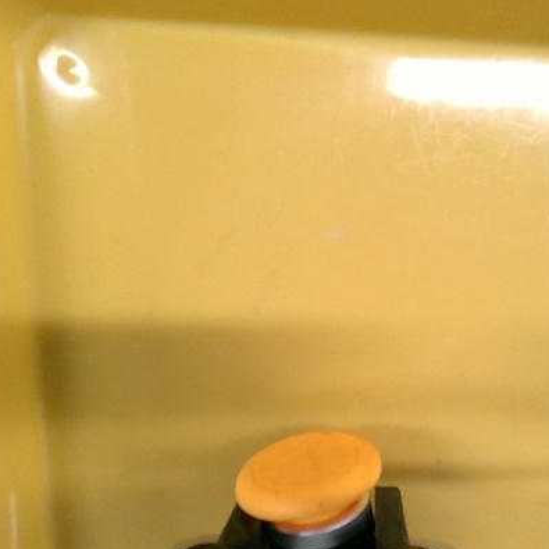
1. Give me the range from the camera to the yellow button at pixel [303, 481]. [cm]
13.9
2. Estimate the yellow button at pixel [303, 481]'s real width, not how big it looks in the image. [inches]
1.5
